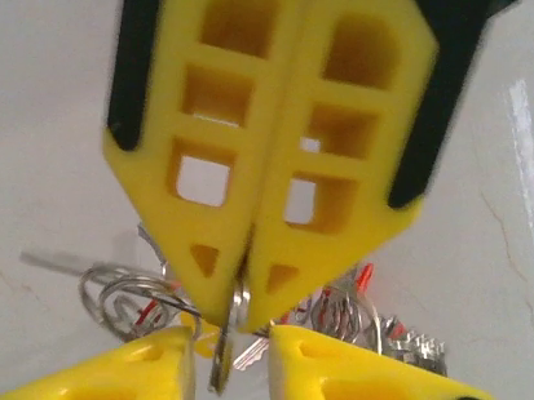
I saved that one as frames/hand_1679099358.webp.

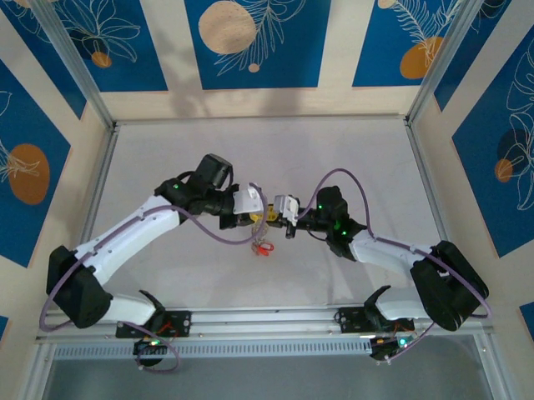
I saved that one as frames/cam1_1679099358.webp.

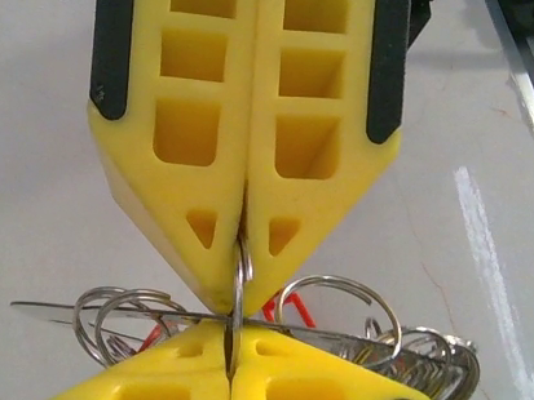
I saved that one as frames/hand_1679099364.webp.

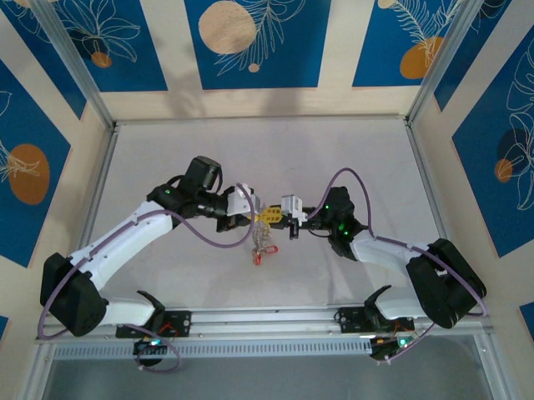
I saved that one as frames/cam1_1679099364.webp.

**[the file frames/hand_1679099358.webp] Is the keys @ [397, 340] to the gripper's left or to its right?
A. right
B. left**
A.

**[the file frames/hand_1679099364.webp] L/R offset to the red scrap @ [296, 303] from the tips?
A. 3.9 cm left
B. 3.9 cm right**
B.

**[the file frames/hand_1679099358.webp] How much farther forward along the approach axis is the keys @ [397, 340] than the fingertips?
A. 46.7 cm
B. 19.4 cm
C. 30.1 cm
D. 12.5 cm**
D.

